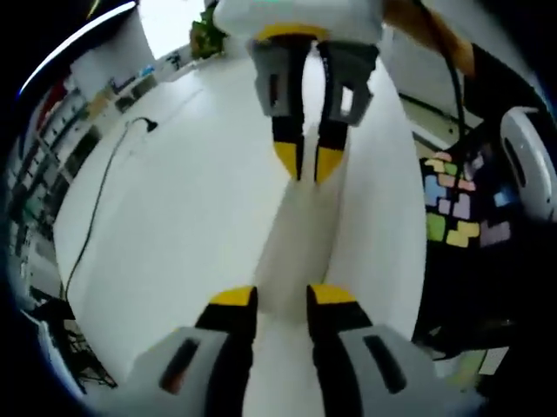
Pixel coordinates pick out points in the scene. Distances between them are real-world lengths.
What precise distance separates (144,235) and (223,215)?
0.14 metres

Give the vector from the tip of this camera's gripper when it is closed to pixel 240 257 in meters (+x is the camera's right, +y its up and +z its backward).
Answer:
(-0.042, -0.003, -0.056)

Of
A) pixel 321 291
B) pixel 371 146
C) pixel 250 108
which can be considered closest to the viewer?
pixel 321 291

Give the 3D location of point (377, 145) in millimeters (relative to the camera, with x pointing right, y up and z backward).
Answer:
(143, 92, -240)

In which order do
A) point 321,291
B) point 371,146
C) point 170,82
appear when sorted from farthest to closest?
point 170,82 → point 371,146 → point 321,291

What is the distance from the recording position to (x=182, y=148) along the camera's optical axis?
29.0 centimetres

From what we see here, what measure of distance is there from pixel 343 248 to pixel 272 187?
110 millimetres

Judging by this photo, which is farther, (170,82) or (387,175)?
(170,82)

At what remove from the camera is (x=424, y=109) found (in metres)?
1.49

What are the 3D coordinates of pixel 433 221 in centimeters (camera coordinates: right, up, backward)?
(21.7, -2.2, -19.6)

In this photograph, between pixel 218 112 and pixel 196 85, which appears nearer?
pixel 218 112

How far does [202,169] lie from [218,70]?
0.60 m

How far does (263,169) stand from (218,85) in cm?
42.0

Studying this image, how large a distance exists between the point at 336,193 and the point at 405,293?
0.437 ft

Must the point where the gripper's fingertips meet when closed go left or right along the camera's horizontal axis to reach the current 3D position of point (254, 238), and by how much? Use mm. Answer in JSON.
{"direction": "left", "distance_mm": 28}

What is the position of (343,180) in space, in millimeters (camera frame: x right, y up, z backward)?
(71, 31, -208)

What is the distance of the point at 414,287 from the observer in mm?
139

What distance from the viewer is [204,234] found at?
0.20 meters

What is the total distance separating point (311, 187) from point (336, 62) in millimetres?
124

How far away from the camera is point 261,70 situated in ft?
0.34

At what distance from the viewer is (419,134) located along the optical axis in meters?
0.35

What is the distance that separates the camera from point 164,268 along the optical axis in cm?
18.0

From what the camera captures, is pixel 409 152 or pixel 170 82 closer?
pixel 409 152

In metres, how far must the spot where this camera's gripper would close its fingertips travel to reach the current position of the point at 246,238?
0.08

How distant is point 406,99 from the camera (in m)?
1.60

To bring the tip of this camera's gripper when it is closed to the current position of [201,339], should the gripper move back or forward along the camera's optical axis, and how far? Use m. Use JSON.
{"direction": "back", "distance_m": 0.075}

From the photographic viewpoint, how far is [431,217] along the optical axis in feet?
0.66
